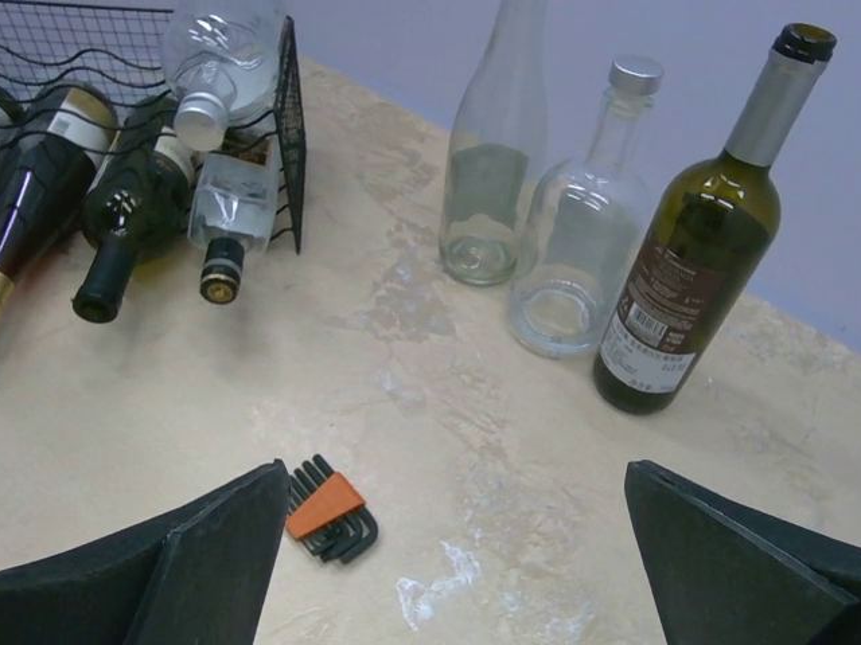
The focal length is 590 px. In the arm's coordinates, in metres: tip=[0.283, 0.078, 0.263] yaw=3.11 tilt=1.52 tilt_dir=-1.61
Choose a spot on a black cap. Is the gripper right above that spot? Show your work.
Black cap: at (806, 43)
Where the gripper would land: below the picture
Gap right in the picture ≈ 0.172 m
Gap up in the picture ≈ 0.225 m
Picture right, in the arm's axes = (cos(yaw), sin(yaw)) = (cos(3.11), sin(3.11)) = (-1.000, 0.032)
Picture up, in the arm's axes = (-sin(yaw), cos(yaw)) = (-0.032, -1.000)
Move = gap right × picture right + gap up × picture up = 0.172 × (-1.000, 0.032) + 0.225 × (-0.032, -1.000) = (-0.179, -0.219) m
Goal = tip + move = (0.283, 0.078) + (-0.179, -0.219) = (0.104, -0.141) m
Length of the move = √((-0.179)² + (-0.219)²) = 0.283 m
Lined up (within 0.02 m)? 0.283 ≥ 0.02, so no
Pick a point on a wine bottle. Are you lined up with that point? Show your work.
Wine bottle: at (715, 222)
Where the gripper would land: below the picture
Gap right in the picture ≈ 0.162 m
Gap up in the picture ≈ 0.211 m
Picture right, in the arm's axes = (cos(yaw), sin(yaw)) = (cos(3.11), sin(3.11)) = (-1.000, 0.032)
Picture up, in the arm's axes = (-sin(yaw), cos(yaw)) = (-0.032, -1.000)
Move = gap right × picture right + gap up × picture up = 0.162 × (-1.000, 0.032) + 0.211 × (-0.032, -1.000) = (-0.169, -0.206) m
Goal = tip + move = (0.283, 0.078) + (-0.169, -0.206) = (0.114, -0.128) m
Length of the move = √((-0.169)² + (-0.206)²) = 0.266 m
Lined up (within 0.02 m)? 0.266 ≥ 0.02, so no
